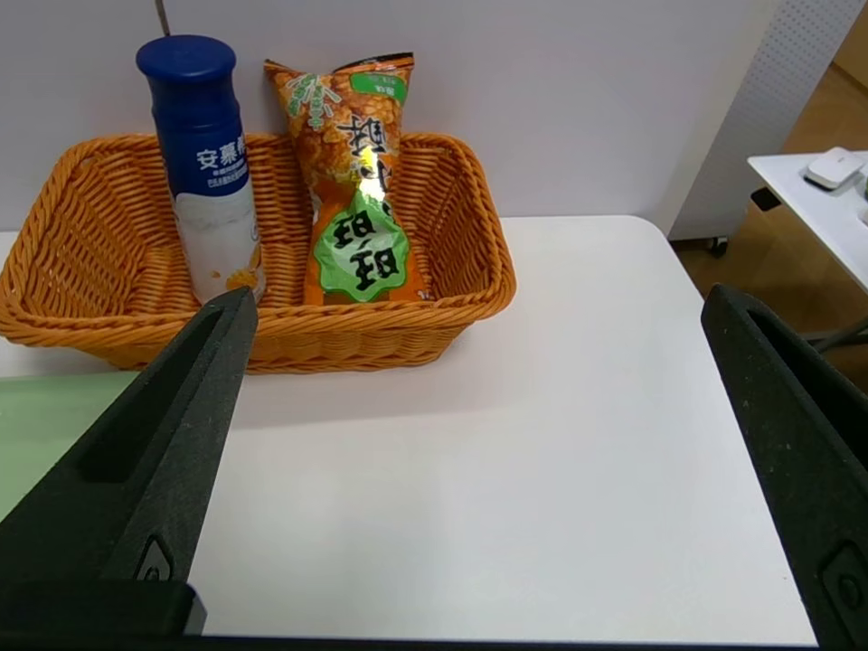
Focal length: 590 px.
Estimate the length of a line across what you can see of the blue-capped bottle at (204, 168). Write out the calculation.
True size ≈ 4.5 cm
Opposite edges: (167, 174), (247, 163)
Size in the image = sqrt((247 - 167)^2 + (174 - 163)^2) = 81 px
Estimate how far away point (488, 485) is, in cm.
35.8
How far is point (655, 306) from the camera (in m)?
0.478
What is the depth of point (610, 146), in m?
0.495
